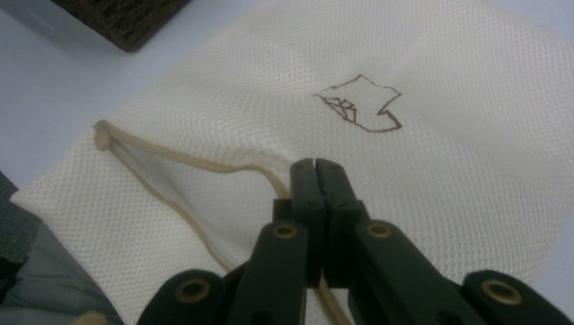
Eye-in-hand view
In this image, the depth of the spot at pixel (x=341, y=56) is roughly 25.3 centimetres.
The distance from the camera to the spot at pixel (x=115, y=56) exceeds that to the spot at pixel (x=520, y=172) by 7.7 centimetres.
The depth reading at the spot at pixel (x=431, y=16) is 26.1 centimetres.
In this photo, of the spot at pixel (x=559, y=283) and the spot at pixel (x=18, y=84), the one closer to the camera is the spot at pixel (x=559, y=283).
